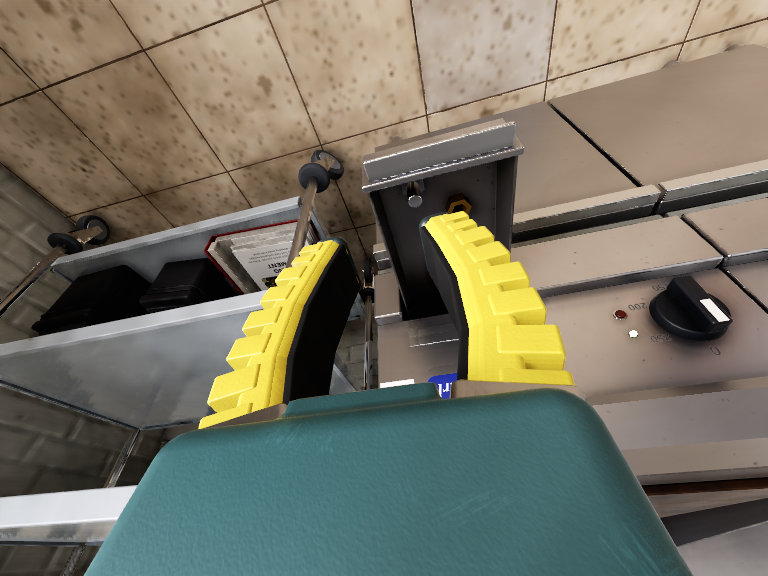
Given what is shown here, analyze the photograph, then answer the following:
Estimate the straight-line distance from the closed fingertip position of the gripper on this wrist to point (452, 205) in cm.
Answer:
21.1

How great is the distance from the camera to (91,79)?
2.402 ft

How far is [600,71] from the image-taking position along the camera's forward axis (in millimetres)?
749

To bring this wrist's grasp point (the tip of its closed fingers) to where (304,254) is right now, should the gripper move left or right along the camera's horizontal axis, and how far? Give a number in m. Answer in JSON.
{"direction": "left", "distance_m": 0.037}

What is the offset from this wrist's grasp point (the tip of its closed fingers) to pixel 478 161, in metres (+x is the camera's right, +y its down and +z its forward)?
(0.074, -0.089, 0.105)

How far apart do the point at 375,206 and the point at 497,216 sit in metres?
0.151

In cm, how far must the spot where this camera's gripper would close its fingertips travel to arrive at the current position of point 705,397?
29.6

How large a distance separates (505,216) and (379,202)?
5.17 inches

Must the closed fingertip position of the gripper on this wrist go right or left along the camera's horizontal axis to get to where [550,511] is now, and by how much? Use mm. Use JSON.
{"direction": "right", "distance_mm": 17}

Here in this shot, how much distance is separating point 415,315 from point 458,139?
302 mm

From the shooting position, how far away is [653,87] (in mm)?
601

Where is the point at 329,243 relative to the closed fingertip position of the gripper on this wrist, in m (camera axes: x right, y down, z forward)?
(-0.026, -0.006, -0.006)

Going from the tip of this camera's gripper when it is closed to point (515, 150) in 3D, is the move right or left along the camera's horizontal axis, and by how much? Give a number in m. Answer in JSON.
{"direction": "right", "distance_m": 0.102}

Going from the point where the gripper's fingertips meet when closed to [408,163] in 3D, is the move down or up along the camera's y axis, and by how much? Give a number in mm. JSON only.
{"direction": "up", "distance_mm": 88}

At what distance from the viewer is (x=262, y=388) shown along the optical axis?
2.99 inches

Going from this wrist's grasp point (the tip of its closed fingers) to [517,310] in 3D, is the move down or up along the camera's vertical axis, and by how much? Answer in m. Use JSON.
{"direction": "down", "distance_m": 0.019}

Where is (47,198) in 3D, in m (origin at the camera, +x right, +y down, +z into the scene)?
(-1.073, -0.285, 0.965)

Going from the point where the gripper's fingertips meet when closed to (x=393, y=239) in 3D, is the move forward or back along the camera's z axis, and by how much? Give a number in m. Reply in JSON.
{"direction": "forward", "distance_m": 0.234}

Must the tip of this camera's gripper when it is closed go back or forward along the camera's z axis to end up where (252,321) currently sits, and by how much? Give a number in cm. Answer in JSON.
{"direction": "back", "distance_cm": 4.0}

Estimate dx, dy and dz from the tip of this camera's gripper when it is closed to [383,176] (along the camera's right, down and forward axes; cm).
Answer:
(-0.2, -8.0, 11.5)
